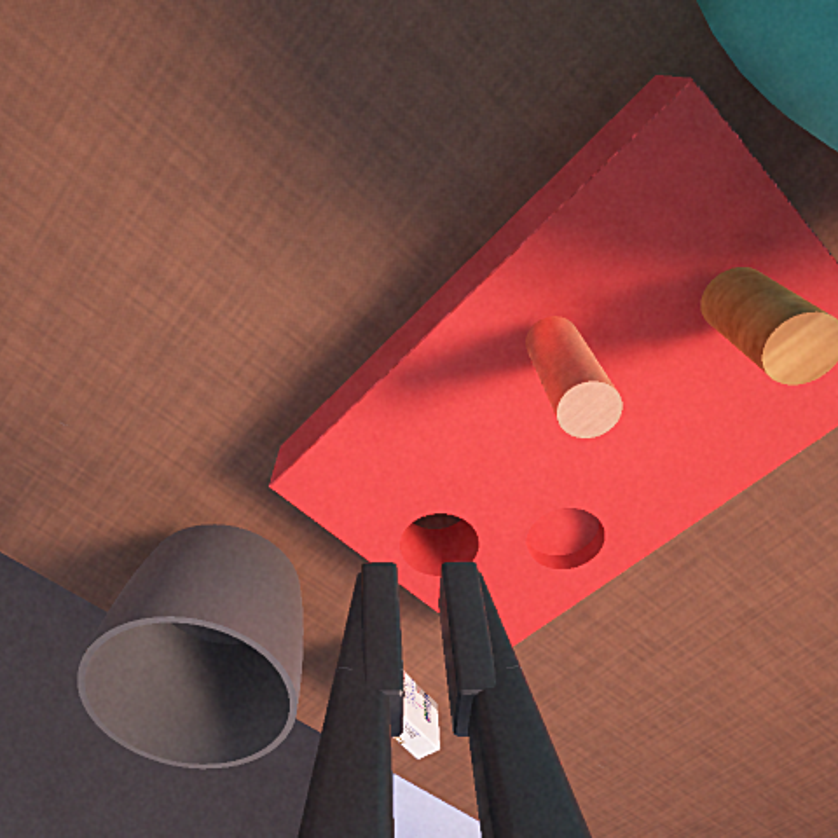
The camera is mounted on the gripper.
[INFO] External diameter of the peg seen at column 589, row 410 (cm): 1.6
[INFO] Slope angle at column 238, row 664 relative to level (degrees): 81
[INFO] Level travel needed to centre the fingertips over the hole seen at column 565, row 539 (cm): 9.0
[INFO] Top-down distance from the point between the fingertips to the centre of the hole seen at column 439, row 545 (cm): 7.3
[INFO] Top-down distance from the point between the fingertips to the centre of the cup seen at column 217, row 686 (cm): 14.6
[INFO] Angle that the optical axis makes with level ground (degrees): 62
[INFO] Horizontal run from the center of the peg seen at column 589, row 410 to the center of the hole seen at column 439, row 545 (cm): 8.9
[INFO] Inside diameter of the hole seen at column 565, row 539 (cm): 2.9
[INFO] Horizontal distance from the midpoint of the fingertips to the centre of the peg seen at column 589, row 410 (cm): 4.6
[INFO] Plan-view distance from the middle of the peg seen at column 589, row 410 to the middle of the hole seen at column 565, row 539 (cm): 8.0
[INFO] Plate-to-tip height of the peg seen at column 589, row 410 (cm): 4.8
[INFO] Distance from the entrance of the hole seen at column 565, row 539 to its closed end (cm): 0.8
